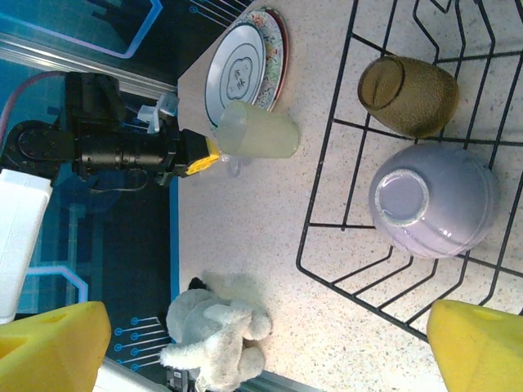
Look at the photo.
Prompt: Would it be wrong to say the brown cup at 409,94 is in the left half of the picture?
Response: yes

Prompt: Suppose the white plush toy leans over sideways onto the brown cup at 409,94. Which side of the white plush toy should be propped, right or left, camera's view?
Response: right

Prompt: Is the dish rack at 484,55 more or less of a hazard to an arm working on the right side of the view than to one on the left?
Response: more

